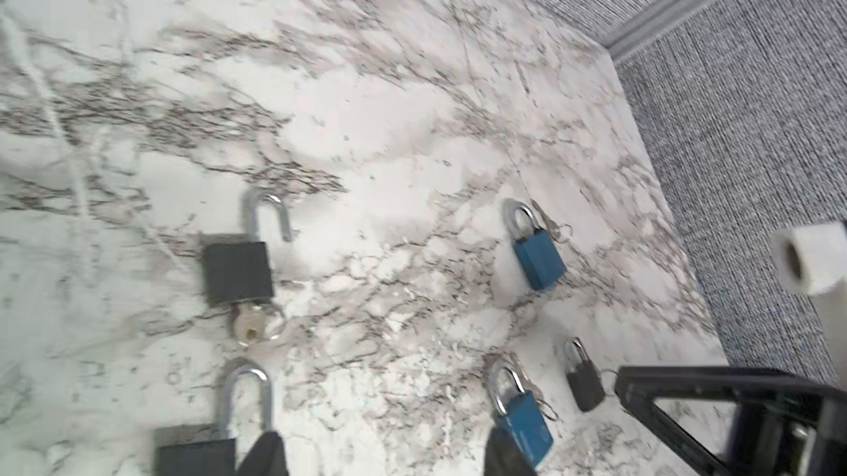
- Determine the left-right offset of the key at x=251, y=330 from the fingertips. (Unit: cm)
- left 6.2 cm
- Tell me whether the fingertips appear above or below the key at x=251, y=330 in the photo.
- below
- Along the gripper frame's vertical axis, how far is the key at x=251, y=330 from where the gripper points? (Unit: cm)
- down 7.9 cm
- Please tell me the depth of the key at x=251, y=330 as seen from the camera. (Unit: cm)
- approximately 23.7 cm
